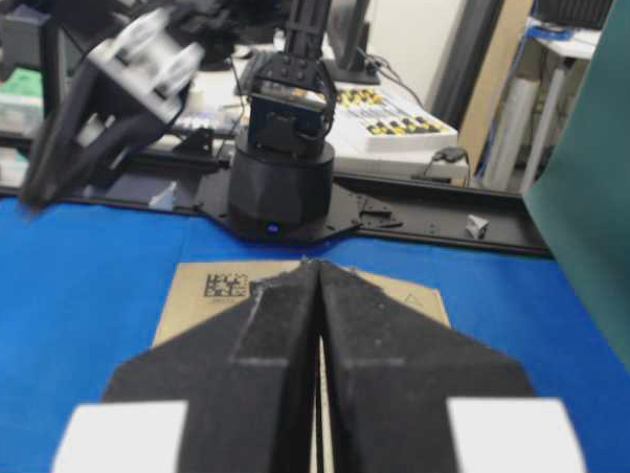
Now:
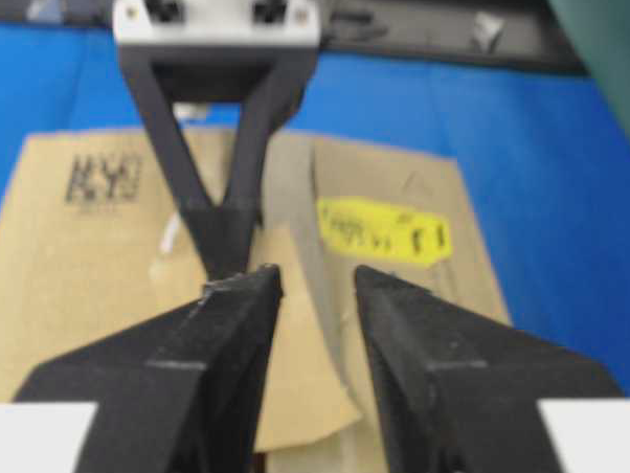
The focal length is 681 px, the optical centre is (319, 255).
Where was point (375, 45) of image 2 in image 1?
[392, 230]
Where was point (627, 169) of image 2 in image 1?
[579, 322]
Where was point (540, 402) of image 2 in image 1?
on the gripper
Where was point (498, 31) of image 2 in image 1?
[486, 224]
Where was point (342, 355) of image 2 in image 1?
hidden
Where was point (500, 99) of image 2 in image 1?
[485, 272]
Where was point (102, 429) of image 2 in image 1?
on the gripper
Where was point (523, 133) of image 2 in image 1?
[501, 295]
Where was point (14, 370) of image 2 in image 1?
hidden
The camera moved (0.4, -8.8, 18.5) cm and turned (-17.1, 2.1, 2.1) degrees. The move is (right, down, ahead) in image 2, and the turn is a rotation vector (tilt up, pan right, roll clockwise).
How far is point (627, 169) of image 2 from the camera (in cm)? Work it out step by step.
Same point in image 1: (579, 322)
Lens distortion: small
Without the rotation = (579, 322) rotated by (17.1, -2.1, -2.1) degrees = (553, 108)
Parallax in x = 553 − 627 = -74 px
Pixels from centre = 553 − 319 = 234 px
Depth = (focal length × move right − pixels from centre × move ahead) ÷ parallax = (681 × 0.4 − 234 × 18.5) ÷ (-74) = (272.4 − 4329) ÷ (-74) = -4056.6 ÷ (-74) = 54.8 cm
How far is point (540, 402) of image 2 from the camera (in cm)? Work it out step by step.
Same point in image 1: it moves with the camera, so can't triangulate
Depth by eye ≈ 8.5 cm
